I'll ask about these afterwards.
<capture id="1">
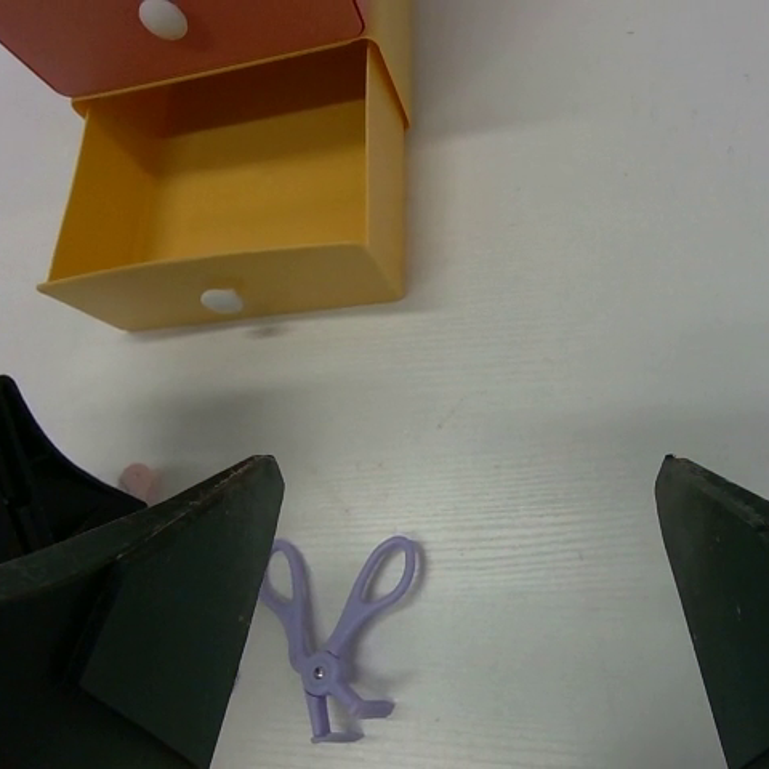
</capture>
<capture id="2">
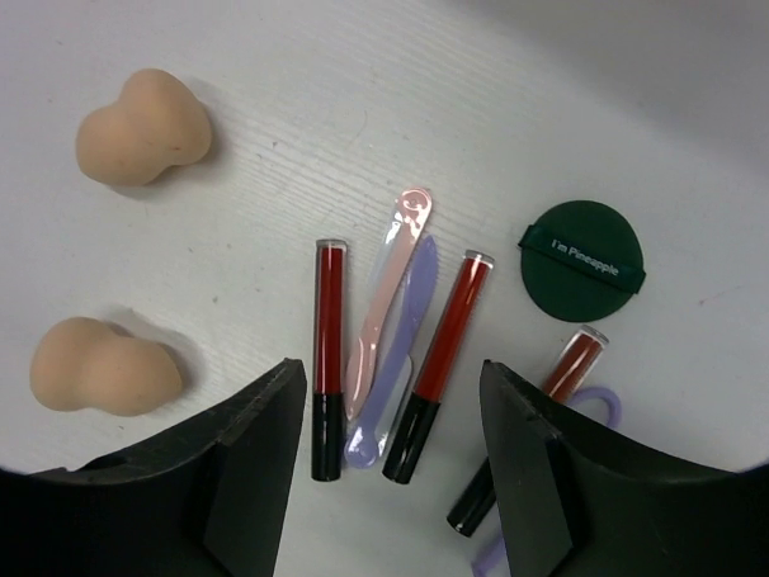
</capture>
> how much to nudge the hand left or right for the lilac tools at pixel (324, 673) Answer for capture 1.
Should be 6.2 cm left.
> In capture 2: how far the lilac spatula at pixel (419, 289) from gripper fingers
The gap is 7.6 cm.
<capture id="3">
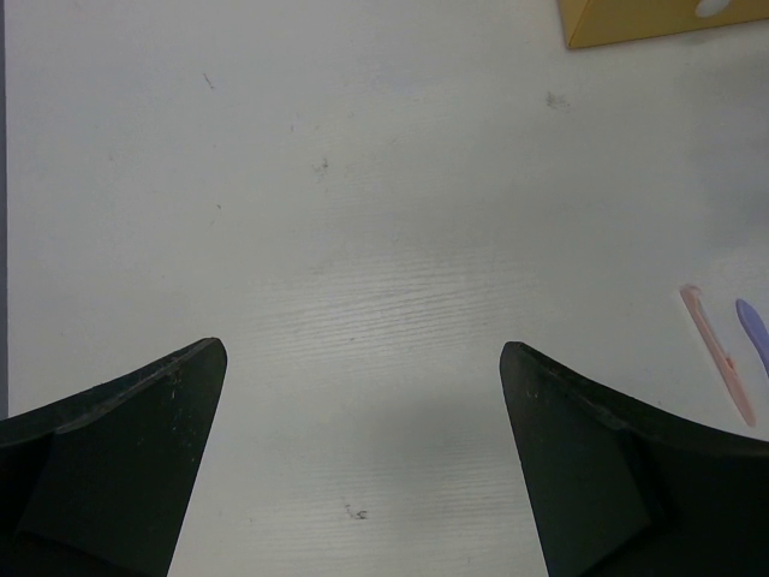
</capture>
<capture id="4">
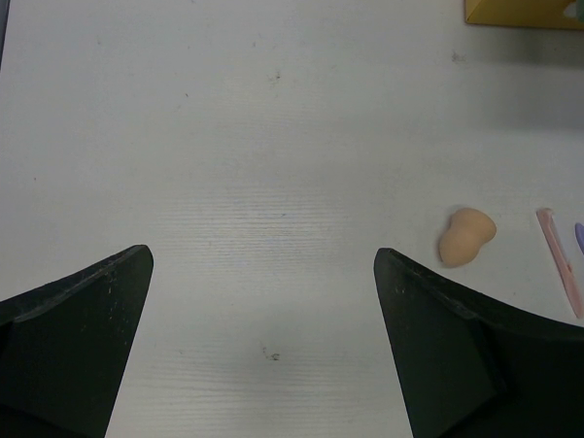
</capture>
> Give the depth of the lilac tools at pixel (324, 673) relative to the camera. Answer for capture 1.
The camera is 27.8 cm from the lilac tools at pixel (324, 673).
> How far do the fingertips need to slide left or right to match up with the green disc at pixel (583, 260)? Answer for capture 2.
Around 8.1 cm right.
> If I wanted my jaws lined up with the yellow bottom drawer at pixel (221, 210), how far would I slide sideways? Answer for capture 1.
Just about 15.5 cm left.
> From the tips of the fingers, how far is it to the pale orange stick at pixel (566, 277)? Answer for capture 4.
approx 35.1 cm
